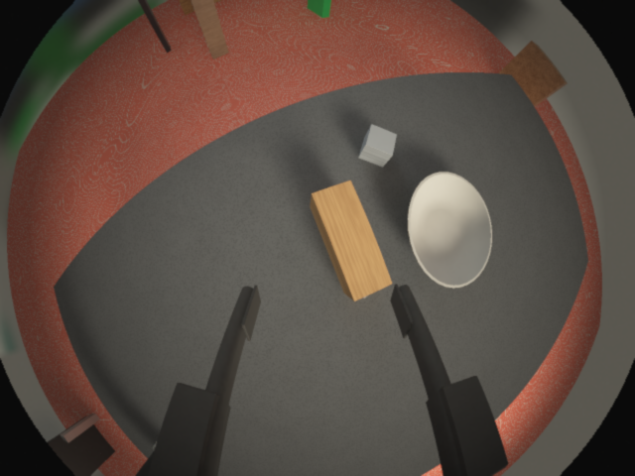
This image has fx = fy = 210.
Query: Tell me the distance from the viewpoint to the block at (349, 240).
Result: roughly 18.8 centimetres
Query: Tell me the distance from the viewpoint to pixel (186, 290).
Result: roughly 21.8 centimetres
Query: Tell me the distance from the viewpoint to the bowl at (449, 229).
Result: roughly 24.5 centimetres
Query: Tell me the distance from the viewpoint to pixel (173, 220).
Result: roughly 22.5 centimetres
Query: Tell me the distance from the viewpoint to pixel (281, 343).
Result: roughly 22.0 centimetres
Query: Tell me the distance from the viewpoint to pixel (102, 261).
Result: roughly 20.9 centimetres
